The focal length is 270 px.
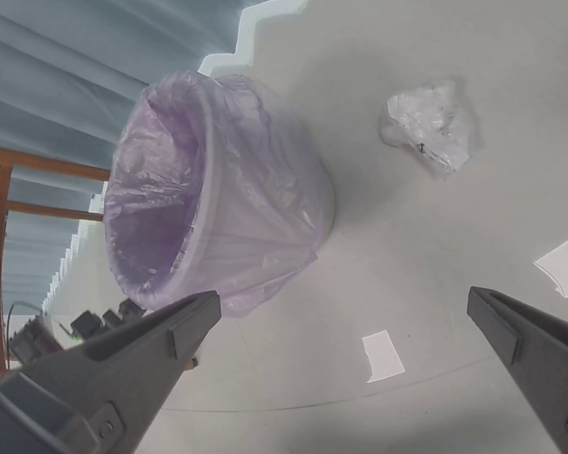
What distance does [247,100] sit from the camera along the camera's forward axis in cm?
21.5

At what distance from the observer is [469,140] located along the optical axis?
0.255 meters

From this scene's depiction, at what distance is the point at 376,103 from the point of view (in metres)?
0.358

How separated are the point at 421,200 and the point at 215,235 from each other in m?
0.256

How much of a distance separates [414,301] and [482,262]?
0.100 m

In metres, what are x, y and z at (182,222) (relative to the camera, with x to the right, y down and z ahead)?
(-0.134, -0.003, 0.360)

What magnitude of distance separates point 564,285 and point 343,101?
40.3cm

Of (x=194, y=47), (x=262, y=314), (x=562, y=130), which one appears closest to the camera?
(x=562, y=130)

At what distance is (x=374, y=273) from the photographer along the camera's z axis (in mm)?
359

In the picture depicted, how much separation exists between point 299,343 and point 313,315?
5.7cm

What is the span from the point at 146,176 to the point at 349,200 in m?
0.275

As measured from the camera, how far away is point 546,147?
0.705ft

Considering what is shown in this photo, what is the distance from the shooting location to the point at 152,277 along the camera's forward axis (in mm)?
287

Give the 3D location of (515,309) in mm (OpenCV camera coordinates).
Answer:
(68, 30, 64)

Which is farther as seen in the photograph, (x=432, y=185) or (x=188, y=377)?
(x=188, y=377)

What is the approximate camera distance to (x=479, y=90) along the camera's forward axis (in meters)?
0.262

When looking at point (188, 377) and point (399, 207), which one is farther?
point (188, 377)

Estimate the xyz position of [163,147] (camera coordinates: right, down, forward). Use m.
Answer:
(-0.151, -0.090, 0.319)

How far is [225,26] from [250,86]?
434 millimetres

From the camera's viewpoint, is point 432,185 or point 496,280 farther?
point 432,185

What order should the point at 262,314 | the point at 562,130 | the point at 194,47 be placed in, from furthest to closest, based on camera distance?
the point at 194,47 > the point at 262,314 > the point at 562,130

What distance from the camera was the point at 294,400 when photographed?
0.442 metres

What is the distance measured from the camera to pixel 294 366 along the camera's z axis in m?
0.442
